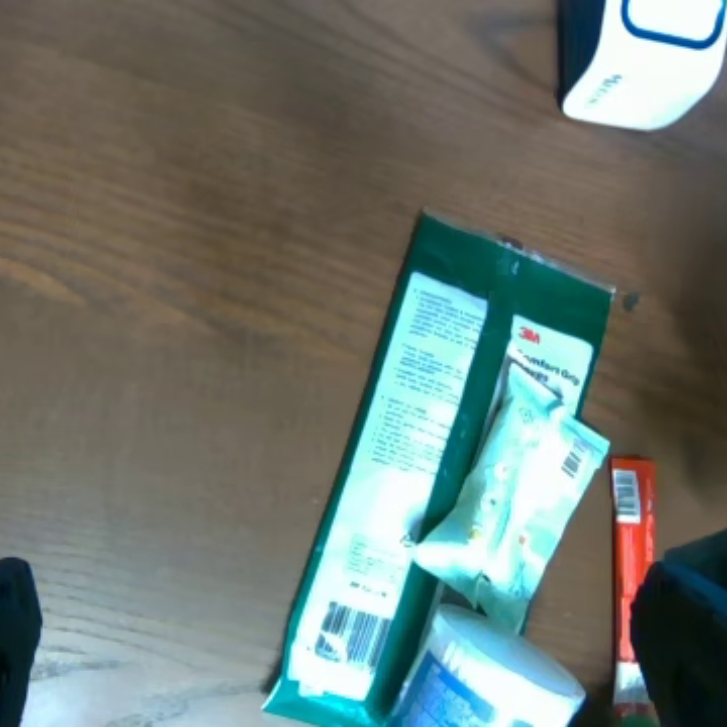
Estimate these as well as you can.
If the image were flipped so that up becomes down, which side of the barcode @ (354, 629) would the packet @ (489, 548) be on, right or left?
right

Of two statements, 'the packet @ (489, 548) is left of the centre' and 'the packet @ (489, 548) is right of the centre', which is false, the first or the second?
the first

